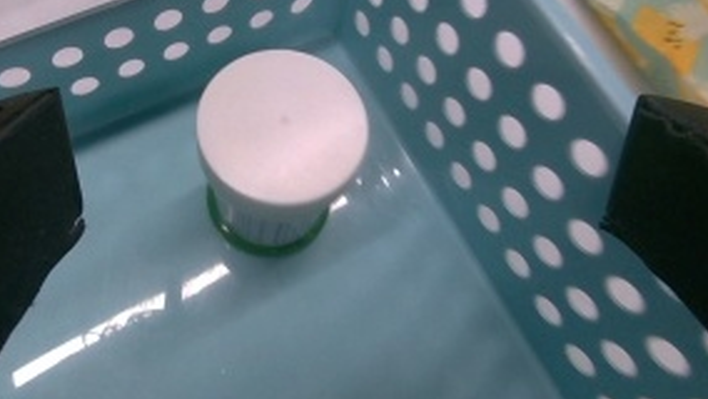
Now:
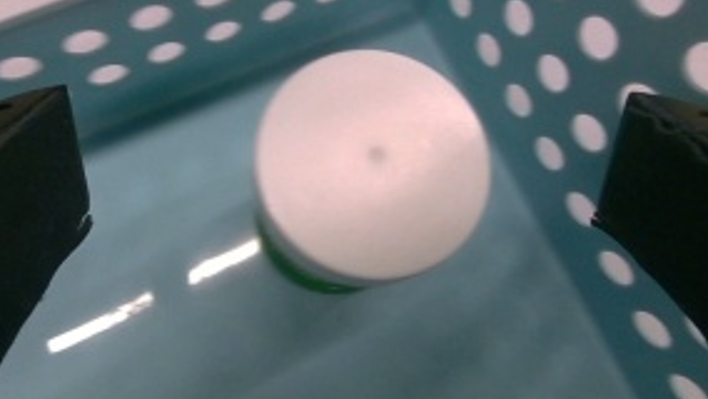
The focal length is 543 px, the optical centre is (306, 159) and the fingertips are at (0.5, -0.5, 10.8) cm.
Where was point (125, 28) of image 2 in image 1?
[99, 47]
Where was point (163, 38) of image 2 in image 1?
[128, 56]
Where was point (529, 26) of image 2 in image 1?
[407, 36]
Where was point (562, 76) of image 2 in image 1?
[431, 71]
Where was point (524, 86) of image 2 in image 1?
[410, 83]
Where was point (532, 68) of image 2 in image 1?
[413, 68]
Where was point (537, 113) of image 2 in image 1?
[421, 103]
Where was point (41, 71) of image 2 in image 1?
[32, 80]
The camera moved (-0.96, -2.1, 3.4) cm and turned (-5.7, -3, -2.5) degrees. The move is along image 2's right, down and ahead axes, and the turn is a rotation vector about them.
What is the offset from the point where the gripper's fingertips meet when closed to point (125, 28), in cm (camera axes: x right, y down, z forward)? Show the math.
Same point in image 1: (99, 47)
Lens distortion: small
Without the rotation = (99, 47) rotated by (5.7, 3, 2.5) degrees = (132, -17)
Parallax in y = -17 - 28 = -45 px
Pixels from centre = -17 - 159 = -176 px
Depth = (focal length * move down - pixels from centre * move ahead) / parallax = (543 * (-2.1) - (-176) * 3.4) / (-45) = (-1140.3 - (-598.4)) / (-45) = -541.9 / (-45) = 12.0 cm
Right of the camera = (x - centre x) * depth / focal length = (125 - 306) * 12.0 / 543 = -4.0 cm
Down from the camera = (y - centre y) * depth / focal length = (28 - 159) * 12.0 / 543 = -2.9 cm
From the fingertips = (right, down, depth) - fingertips = (-4.0, -2.9, 12.0) - (0.5, -0.5, 10.8) = (-4.5, -2.4, 1.2) cm
Between the fingers? no
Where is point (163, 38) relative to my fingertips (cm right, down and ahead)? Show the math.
Same point in image 1: (128, 56)
Lens distortion: small
Without the rotation = (128, 56) rotated by (5.7, 3, 2.5) degrees = (161, -6)
Parallax in y = -6 - 38 = -44 px
Pixels from centre = -6 - 159 = -165 px
Depth = (focal length * move down - pixels from centre * move ahead) / parallax = (543 * (-2.1) - (-165) * 3.4) / (-44) = (-1140.3 - (-561)) / (-44) = -579.3 / (-44) = 13.2 cm
Right of the camera = (x - centre x) * depth / focal length = (163 - 306) * 13.2 / 543 = -3.5 cm
Down from the camera = (y - centre y) * depth / focal length = (38 - 159) * 13.2 / 543 = -2.9 cm
From the fingertips = (right, down, depth) - fingertips = (-3.5, -2.9, 13.2) - (0.5, -0.5, 10.8) = (-4.0, -2.4, 2.4) cm
Between the fingers? no
